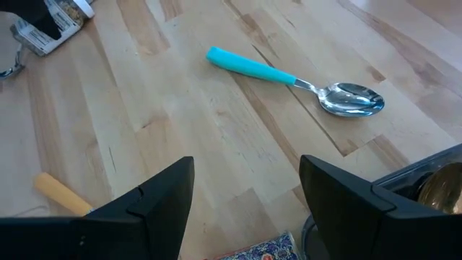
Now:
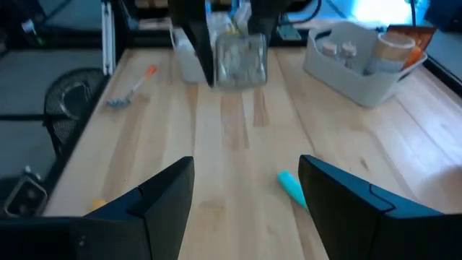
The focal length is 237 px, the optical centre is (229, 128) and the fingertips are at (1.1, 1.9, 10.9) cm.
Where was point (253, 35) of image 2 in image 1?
out of view
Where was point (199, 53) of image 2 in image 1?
out of view
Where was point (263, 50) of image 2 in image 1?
out of view
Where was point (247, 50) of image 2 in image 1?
out of view
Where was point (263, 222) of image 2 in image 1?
[211, 109]
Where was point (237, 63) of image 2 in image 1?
out of view
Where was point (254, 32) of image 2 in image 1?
out of view
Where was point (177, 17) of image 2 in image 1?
out of view
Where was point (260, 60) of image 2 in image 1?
out of view
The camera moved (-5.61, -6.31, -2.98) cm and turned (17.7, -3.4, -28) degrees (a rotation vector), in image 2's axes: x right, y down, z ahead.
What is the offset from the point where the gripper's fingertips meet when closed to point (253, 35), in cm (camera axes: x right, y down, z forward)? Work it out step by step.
In image 1: out of view, so can't triangulate
Depth ≈ 19.0 cm
Right of the camera = (x - centre x) × depth / focal length = (253 - 229) × 19.0 / 237 = 1.9 cm
Down from the camera = (y - centre y) × depth / focal length = (35 - 128) × 19.0 / 237 = -7.5 cm
Offset = (right, down, depth) - fingertips = (1.9, -7.5, 19.0) - (1.1, 1.9, 10.9) = (0.8, -9.4, 8.1) cm
Between the fingers? no
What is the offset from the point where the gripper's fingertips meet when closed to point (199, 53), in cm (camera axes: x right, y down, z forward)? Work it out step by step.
In image 1: out of view, so can't triangulate
Depth ≈ 21.5 cm
Right of the camera = (x - centre x) × depth / focal length = (199 - 229) × 21.5 / 237 = -2.7 cm
Down from the camera = (y - centre y) × depth / focal length = (53 - 128) × 21.5 / 237 = -6.8 cm
Offset = (right, down, depth) - fingertips = (-2.7, -6.8, 21.5) - (1.1, 1.9, 10.9) = (-3.8, -8.7, 10.6) cm
Between the fingers? no
